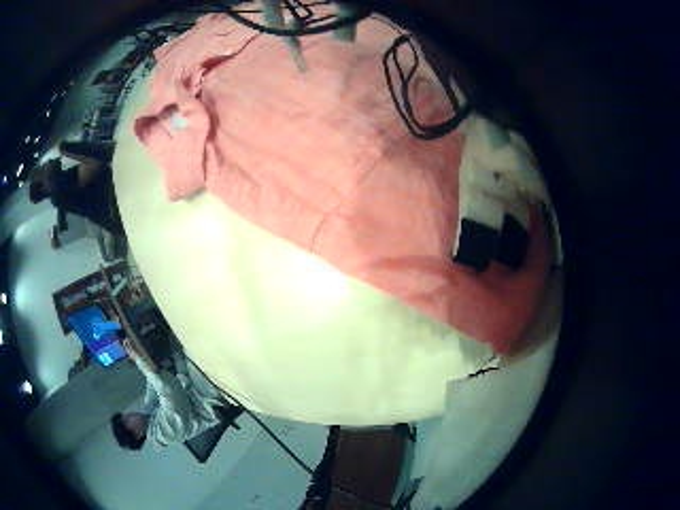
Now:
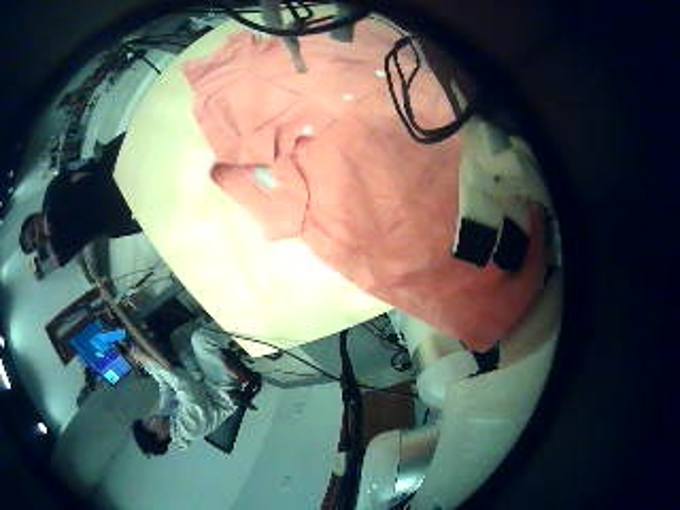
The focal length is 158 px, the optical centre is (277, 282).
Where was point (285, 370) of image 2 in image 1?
hidden
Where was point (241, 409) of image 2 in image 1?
[223, 424]
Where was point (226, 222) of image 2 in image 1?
[188, 249]
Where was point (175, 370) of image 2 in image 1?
[160, 374]
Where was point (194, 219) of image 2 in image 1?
[159, 236]
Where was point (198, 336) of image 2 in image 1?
hidden
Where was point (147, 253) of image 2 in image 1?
hidden
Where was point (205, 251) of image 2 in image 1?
[170, 281]
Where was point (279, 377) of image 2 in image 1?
hidden
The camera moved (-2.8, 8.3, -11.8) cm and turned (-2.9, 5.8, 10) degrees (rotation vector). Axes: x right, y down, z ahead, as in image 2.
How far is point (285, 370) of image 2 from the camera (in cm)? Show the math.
Same point in image 1: hidden, so can't triangulate
Depth ≈ 170.1 cm
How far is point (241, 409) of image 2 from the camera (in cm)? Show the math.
Same point in image 1: (223, 424)
Lens distortion: too large to triangulate
Depth ≈ 94.1 cm
